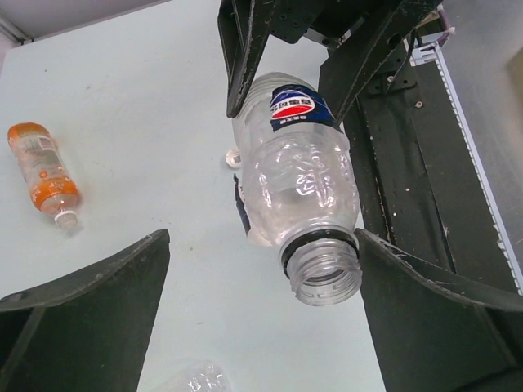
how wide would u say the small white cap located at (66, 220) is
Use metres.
Around 0.032 m, I'd say.
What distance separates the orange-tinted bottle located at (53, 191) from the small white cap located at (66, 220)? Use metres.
0.049 m or so.
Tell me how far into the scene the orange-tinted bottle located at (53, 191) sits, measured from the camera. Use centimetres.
Approximately 49.6 cm.
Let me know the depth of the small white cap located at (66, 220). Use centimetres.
About 50.0 cm from the camera.
